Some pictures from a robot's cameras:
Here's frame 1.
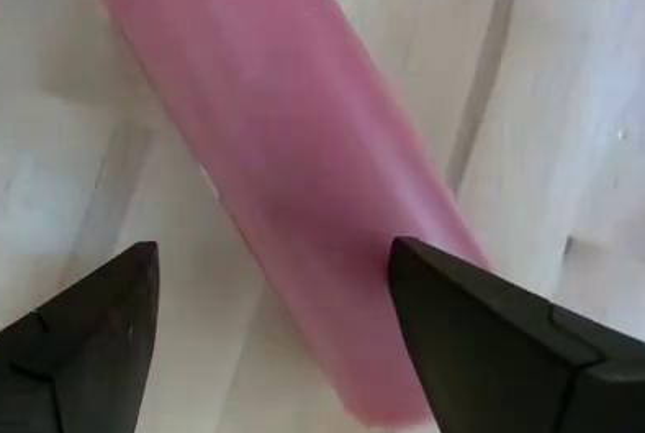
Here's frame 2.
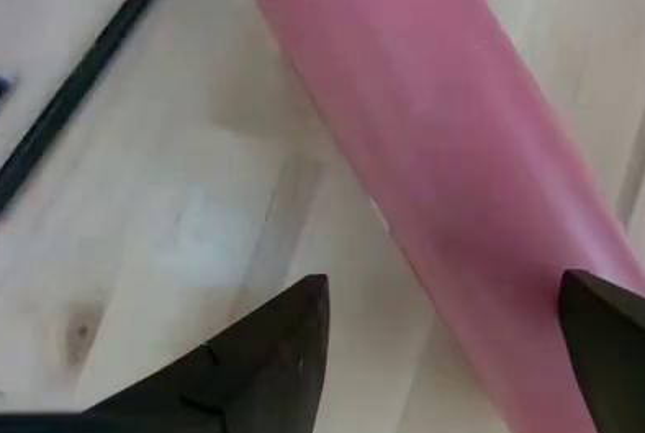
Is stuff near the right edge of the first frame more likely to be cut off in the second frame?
yes
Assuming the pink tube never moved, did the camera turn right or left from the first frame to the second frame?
left
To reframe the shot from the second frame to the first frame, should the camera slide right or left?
right
